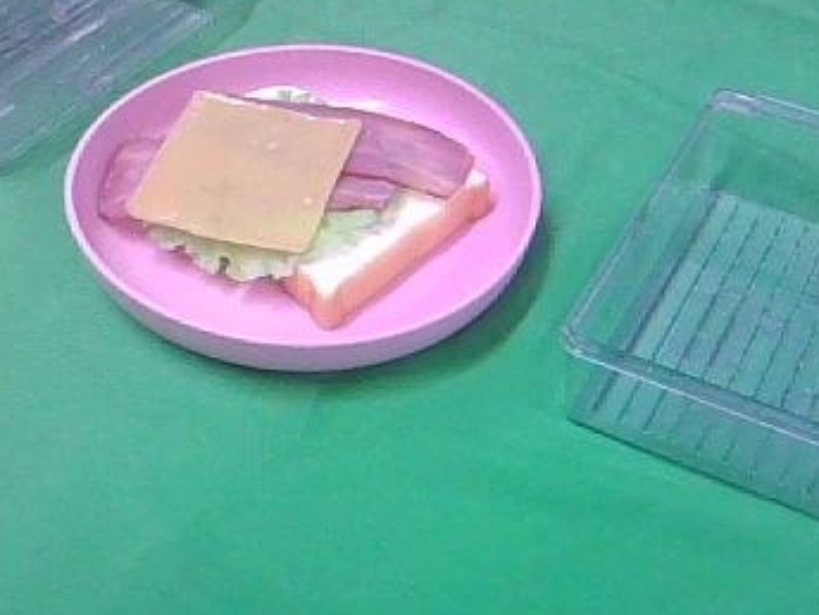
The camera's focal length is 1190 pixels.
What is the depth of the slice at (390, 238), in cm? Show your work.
Physical size ≈ 2.4 cm
Opposite edges: (378, 222), (413, 268)
Size in pixels = sqrt((413 - 378)^2 + (268 - 222)^2) = 58 px
Distance from the camera = focal length * physical size / size in pixels = 1190 * 2.4 / 58 = 49.2 cm
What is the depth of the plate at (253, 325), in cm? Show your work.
Physical size ≈ 19.8 cm
Opposite edges: (67, 206), (539, 206)
Size in pixels = 539 - 67 = 472 px
Distance from the camera = focal length * physical size / size in pixels = 1190 * 19.8 / 472 = 49.9 cm
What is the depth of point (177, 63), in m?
0.612
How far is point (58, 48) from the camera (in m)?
0.608
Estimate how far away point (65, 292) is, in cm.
50.2
